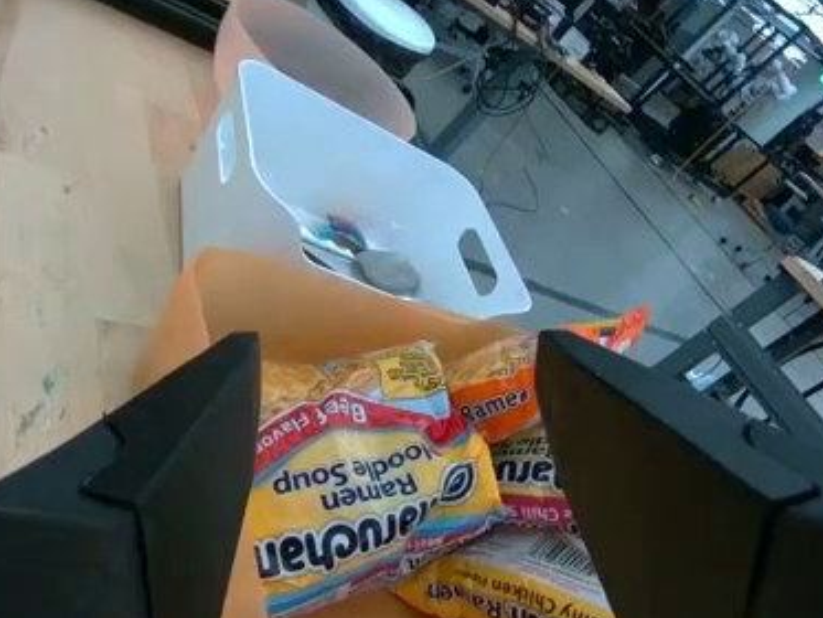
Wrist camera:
Depth reading at the packet seen at (376, 493)? -> ~265 millimetres
